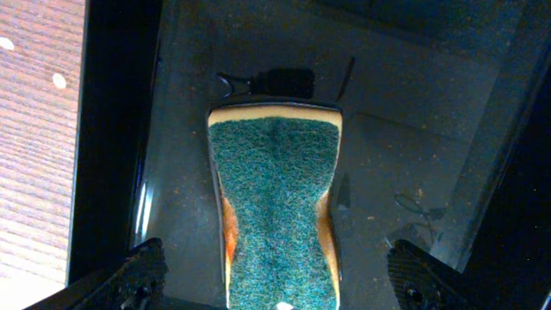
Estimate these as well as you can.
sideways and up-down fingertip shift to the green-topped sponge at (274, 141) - left by 0.000 m / up by 0.031 m
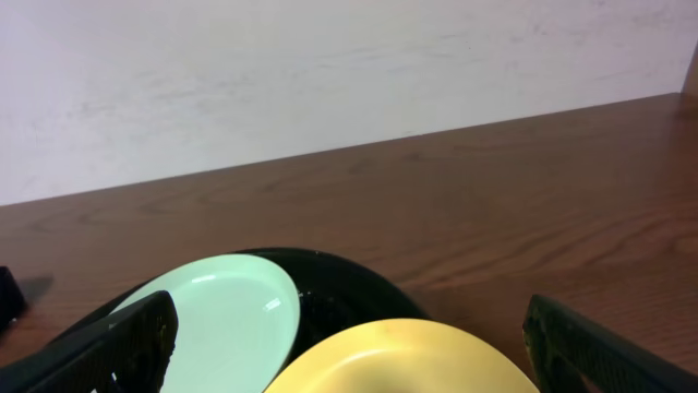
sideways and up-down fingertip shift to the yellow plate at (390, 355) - right by 0.031 m / down by 0.132 m
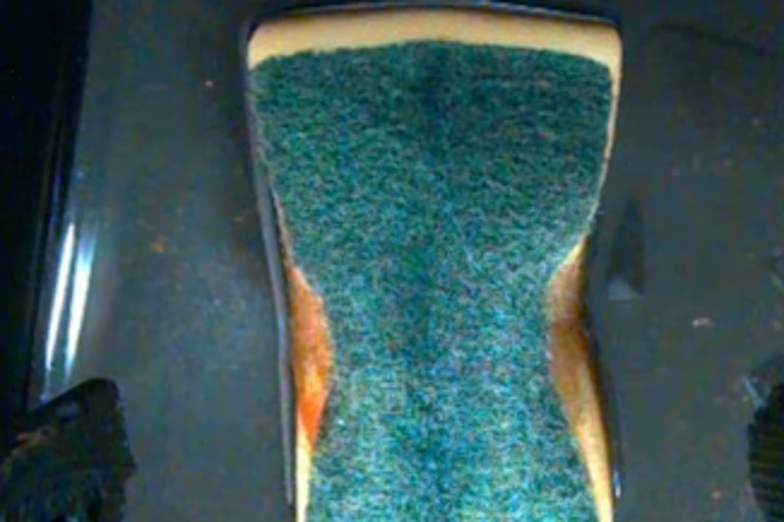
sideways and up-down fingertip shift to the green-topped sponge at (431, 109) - left by 0.000 m / up by 0.030 m
